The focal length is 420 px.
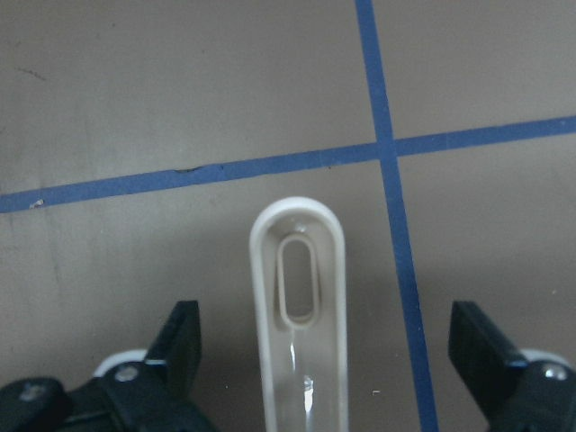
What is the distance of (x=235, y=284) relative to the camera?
0.220 meters

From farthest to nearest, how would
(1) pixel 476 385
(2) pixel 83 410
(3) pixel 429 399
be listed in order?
(3) pixel 429 399
(1) pixel 476 385
(2) pixel 83 410

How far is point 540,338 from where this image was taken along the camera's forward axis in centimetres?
21.9

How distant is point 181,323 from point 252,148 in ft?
0.404

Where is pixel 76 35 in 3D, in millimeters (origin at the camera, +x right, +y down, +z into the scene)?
(-120, -100, 231)

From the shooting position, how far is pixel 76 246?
0.725 feet

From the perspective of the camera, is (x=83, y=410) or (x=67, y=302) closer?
(x=83, y=410)

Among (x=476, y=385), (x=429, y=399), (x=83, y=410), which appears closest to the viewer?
(x=83, y=410)

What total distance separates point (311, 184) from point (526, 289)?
0.418 ft

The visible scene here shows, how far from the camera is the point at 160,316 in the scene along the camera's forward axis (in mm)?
218

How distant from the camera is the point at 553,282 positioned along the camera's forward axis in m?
0.222

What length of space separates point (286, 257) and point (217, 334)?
0.176 feet

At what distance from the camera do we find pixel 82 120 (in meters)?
0.227

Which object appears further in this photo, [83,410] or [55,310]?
[55,310]

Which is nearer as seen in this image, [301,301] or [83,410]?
[83,410]

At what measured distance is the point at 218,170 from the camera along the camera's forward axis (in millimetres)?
225

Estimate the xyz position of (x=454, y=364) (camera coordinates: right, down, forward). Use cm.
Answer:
(5.3, 4.9, 13.6)

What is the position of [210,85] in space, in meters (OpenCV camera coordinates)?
(-0.045, -0.071, 0.229)

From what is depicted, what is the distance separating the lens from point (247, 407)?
0.704 ft

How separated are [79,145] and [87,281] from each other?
7.3 cm

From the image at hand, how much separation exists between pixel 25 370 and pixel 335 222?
7.05 inches

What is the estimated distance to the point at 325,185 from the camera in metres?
0.225

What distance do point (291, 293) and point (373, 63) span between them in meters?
0.134
